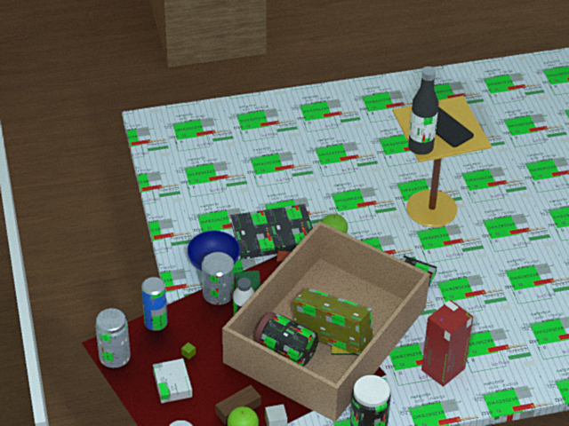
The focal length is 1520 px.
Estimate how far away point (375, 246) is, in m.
3.71
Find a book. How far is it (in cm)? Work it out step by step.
Position in the image: (270, 230)
Endpoints: (234, 237), (311, 225)
Span in pixels = √((311 - 234)² + (237 - 225)²) = 78 px
Actual span ≈ 19.0 cm
Distance from the camera = focal length × actual span / span in pixels = 1520 × 19.0 / 78 = 370.3 cm
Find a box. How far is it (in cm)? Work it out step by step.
Position in the image: (172, 381)
Endpoints: (156, 384), (187, 376)
Span in pixels = √((187 - 156)² + (384 - 376)²) = 32 px
Actual span ≈ 7.1 cm
Distance from the camera = focal length × actual span / span in pixels = 1520 × 7.1 / 32 = 337.2 cm
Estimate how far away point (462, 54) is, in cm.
518.7
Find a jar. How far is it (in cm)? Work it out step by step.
Position in the image: (112, 338)
Endpoints: (97, 339), (128, 336)
Span in pixels = √((128 - 97)² + (339 - 336)²) = 31 px
Actual span ≈ 6.9 cm
Distance from the camera = focal length × actual span / span in pixels = 1520 × 6.9 / 31 = 338.3 cm
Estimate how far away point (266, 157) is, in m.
3.93
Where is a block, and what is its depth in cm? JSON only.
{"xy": [276, 415], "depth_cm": 330.1}
